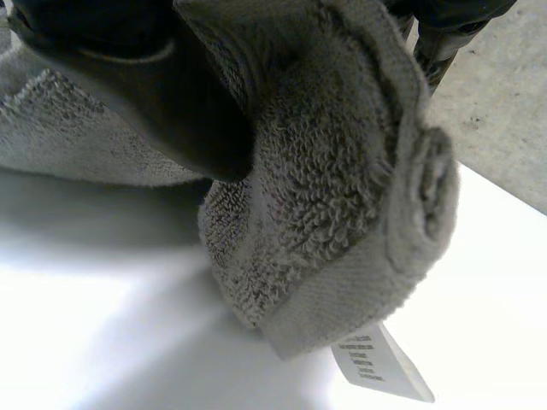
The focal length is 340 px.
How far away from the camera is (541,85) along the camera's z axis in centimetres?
54.0

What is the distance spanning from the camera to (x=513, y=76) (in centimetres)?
55.9

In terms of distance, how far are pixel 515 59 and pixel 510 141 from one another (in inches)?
5.29

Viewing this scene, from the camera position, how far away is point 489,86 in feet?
1.911

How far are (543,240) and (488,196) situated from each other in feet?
0.324

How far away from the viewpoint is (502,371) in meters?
0.285

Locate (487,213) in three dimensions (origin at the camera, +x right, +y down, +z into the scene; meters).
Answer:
(0.318, 0.016, 0.489)

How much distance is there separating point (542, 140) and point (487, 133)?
0.080 meters

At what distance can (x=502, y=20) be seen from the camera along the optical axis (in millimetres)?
550

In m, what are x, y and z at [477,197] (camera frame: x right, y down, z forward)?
(0.324, -0.007, 0.524)

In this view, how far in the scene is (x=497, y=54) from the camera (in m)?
0.565

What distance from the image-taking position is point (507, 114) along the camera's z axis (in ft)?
1.888

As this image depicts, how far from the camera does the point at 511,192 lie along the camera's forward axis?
599mm
